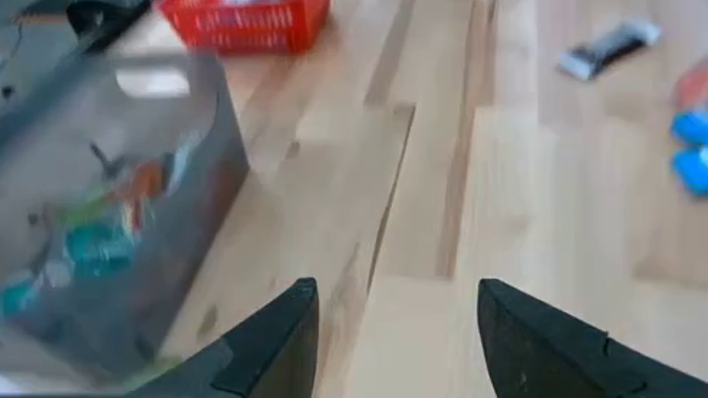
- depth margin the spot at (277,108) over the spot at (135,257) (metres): 0.16
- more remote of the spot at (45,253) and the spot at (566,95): spot at (566,95)
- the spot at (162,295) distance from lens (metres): 0.25
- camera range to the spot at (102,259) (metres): 0.27
